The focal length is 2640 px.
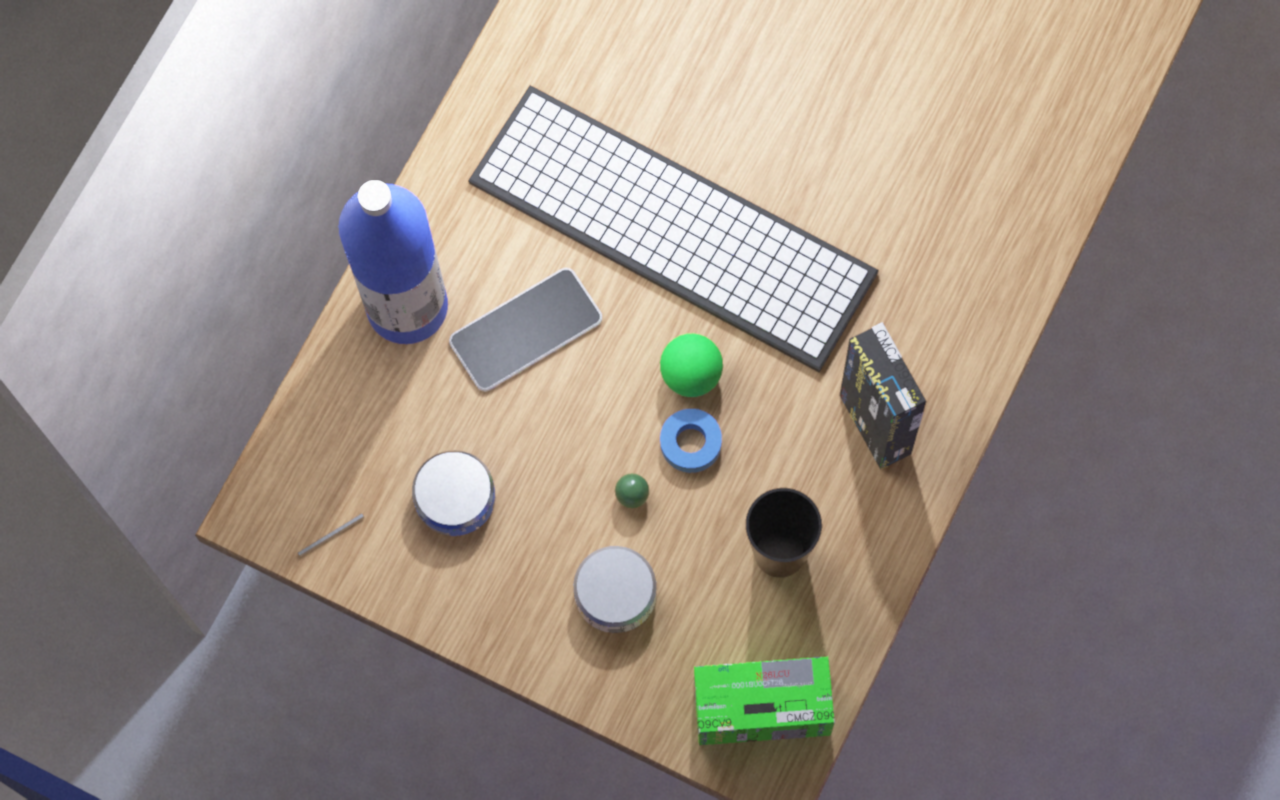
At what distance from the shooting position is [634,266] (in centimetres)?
281.4

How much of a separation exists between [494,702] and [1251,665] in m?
0.969

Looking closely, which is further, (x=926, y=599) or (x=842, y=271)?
(x=926, y=599)

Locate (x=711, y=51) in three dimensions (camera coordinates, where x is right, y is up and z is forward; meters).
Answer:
(0.079, 0.384, 2.905)

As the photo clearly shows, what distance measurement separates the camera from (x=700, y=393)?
274.7 centimetres

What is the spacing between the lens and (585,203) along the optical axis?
283.4 cm

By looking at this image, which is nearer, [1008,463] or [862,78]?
[862,78]

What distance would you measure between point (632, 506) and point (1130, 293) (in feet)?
3.517

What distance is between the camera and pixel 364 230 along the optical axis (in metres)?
2.557

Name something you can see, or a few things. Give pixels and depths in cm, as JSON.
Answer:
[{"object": "can", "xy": [615, 589], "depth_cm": 268.6}]

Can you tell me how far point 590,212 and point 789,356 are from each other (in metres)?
0.265

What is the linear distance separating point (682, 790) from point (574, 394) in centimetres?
75.3

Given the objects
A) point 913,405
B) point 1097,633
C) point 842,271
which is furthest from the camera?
point 1097,633

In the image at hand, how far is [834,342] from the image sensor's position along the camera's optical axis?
2785 millimetres

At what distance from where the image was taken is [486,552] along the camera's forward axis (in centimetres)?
273.6

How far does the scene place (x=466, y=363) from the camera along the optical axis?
109.87 inches

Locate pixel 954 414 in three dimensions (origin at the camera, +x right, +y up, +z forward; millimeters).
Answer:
(330, -15, 2773)

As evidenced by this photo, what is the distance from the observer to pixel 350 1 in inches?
111.56
